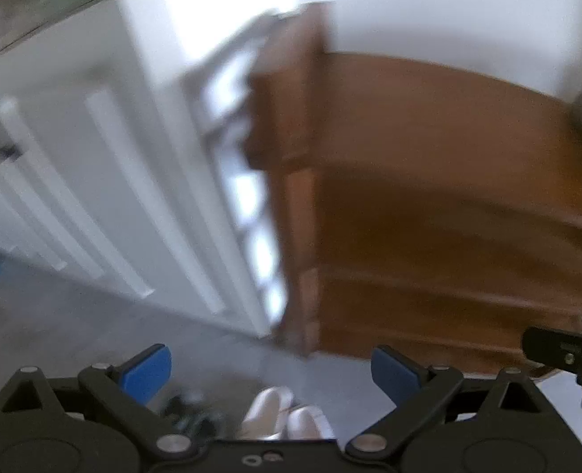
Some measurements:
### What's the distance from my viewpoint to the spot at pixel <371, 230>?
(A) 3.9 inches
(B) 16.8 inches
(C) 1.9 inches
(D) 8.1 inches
(B)

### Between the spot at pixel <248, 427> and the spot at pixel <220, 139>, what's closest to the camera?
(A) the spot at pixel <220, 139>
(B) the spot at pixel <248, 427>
(A)

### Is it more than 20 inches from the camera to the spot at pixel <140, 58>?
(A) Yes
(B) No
(B)

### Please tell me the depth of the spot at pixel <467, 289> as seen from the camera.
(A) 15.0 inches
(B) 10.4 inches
(A)

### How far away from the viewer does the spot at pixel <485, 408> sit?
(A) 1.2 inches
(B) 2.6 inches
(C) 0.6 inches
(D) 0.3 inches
(B)

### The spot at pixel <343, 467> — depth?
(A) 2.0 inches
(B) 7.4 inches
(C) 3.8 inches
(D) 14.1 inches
(A)

